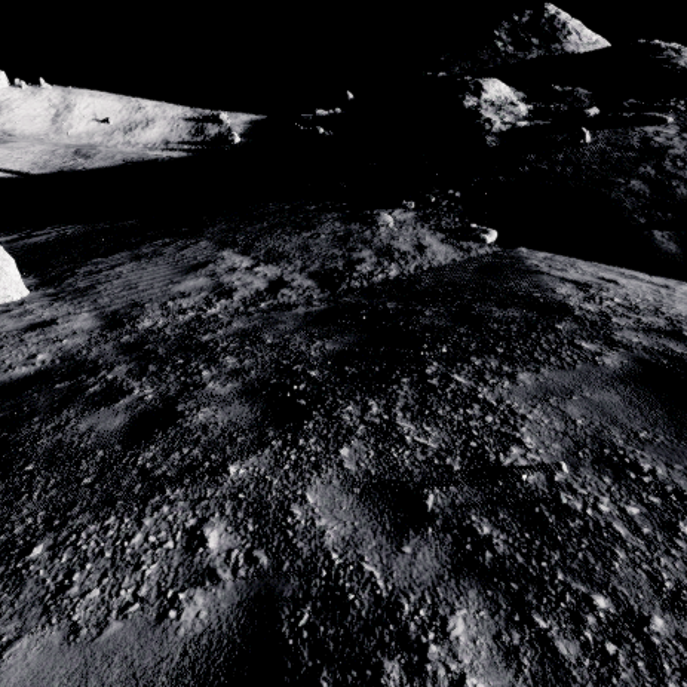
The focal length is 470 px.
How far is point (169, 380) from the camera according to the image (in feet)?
14.4

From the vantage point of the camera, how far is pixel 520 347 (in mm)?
4871

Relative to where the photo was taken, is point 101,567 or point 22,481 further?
point 22,481

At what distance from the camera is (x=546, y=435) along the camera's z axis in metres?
3.33

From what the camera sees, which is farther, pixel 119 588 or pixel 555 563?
pixel 555 563

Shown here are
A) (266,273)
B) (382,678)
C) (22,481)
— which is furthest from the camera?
(266,273)

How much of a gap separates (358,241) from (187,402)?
8.61m

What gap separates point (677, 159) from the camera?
664 inches

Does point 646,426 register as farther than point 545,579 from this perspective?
Yes

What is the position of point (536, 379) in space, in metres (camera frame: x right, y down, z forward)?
(1.61, 0.32, 4.18)

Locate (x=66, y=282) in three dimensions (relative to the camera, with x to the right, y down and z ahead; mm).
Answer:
(-5679, -1235, 9310)

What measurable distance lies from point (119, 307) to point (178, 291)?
1.06 m

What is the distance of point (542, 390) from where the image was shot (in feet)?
13.0

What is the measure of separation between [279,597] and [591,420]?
8.53 ft

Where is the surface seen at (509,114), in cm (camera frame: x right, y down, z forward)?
(807, -1122, 2522)

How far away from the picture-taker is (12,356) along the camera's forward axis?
202 inches

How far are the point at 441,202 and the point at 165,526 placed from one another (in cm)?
1448

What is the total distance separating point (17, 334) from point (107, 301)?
74.9 inches

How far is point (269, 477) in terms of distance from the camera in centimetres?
280

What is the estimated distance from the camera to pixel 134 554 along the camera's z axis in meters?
2.19

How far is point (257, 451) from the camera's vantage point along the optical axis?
10.0ft

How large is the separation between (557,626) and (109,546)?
206cm

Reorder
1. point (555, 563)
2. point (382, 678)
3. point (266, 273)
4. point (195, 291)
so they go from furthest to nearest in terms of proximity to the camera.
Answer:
point (266, 273) > point (195, 291) > point (555, 563) > point (382, 678)
